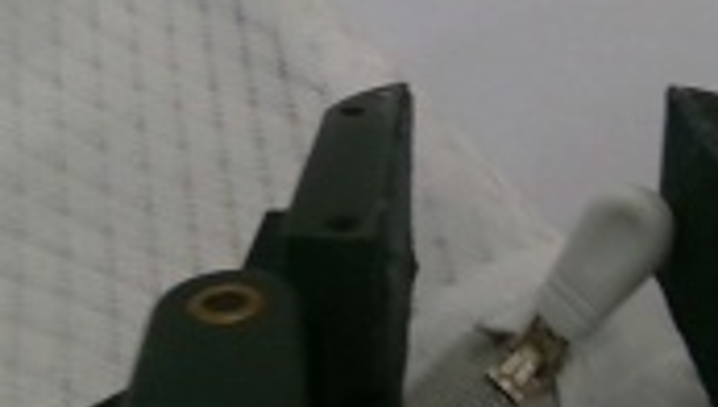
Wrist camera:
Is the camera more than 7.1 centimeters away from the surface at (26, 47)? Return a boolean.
true
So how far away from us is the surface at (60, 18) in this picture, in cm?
15.8 centimeters
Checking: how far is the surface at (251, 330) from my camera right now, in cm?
7.2 centimeters
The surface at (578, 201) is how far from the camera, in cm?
17.6 centimeters
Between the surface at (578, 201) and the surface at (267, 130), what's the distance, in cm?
6.3 centimeters
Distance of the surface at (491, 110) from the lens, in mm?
178 millimeters
